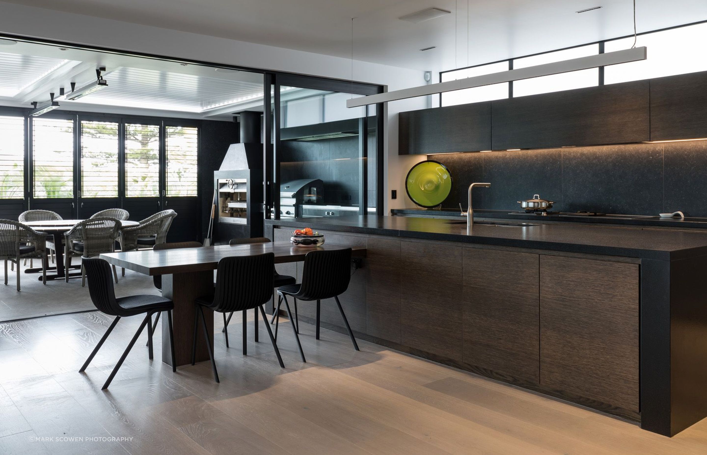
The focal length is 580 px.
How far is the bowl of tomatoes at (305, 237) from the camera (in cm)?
420.7
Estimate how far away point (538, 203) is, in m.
5.422
